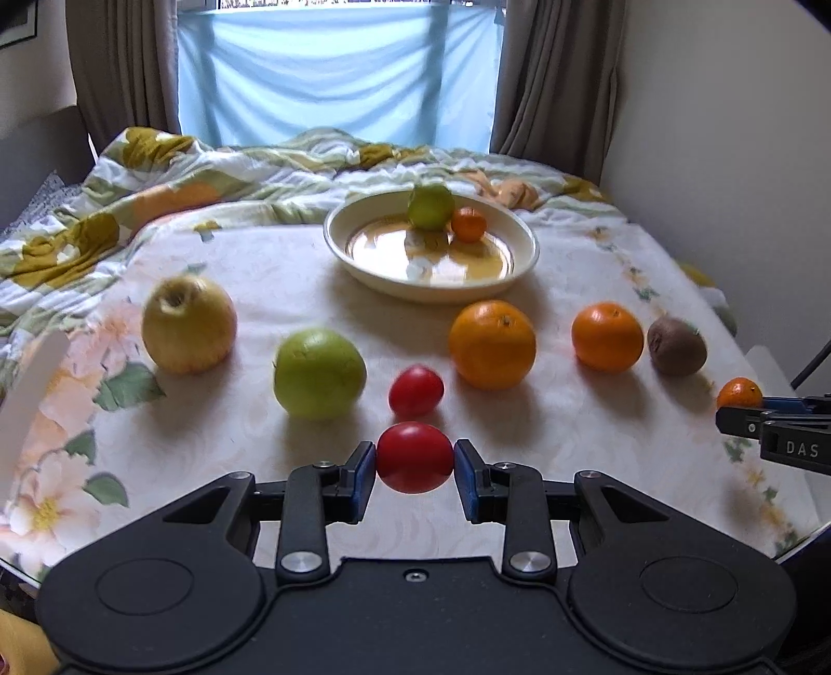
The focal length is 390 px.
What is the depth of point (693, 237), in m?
0.808
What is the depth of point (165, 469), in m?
0.188
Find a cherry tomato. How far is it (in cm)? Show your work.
Pixel: (414, 457)
Endpoints: (414, 421), (414, 494)
Span in pixels = 494 - 421 = 73 px
Physical span ~ 2.6 cm
Depth = focal length * physical span / span in pixels = 390 * 2.6 / 73 = 13.9 cm
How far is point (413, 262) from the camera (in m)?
0.339
